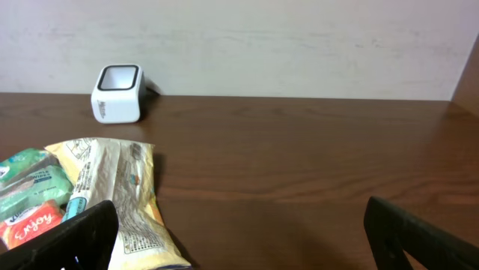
How far is it, along the gripper's heading, from the fingertips to the packet at (x=110, y=166)?
A. 10.0 centimeters B. 15.5 centimeters C. 6.4 centimeters
=> B
For the next grasp on the packet at (x=110, y=166), shift left or shift right?
A. right B. left
=> B
